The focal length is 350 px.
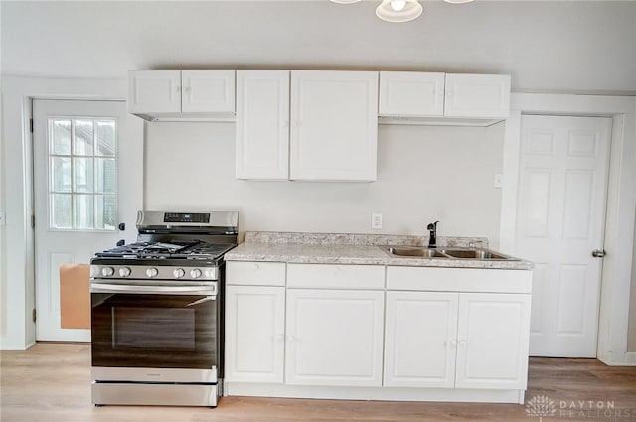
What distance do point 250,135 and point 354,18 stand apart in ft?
3.33

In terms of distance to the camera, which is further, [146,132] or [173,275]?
[146,132]

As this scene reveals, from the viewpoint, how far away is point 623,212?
2.75 m

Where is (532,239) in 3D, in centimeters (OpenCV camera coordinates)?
(176, 24, 288)

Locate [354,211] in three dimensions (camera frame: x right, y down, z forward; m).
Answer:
(0.29, 0.01, 2.77)

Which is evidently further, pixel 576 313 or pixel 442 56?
pixel 576 313

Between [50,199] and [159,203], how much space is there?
36.9 inches

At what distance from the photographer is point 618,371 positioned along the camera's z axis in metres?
2.70

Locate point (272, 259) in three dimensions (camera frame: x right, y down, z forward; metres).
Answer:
(-0.28, 0.30, 2.18)

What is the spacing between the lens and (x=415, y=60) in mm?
2473

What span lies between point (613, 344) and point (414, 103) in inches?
98.4

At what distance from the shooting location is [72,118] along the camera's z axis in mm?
2846

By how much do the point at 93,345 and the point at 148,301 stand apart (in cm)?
43

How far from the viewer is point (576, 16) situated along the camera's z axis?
2227 mm

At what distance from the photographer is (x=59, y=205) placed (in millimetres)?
2883

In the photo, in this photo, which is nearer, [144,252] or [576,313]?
[144,252]

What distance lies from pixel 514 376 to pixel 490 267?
0.71 metres

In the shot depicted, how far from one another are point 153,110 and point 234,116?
0.54 m

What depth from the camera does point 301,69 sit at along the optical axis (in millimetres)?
2549

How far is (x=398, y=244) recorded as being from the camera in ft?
8.98

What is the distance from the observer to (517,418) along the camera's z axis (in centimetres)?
212
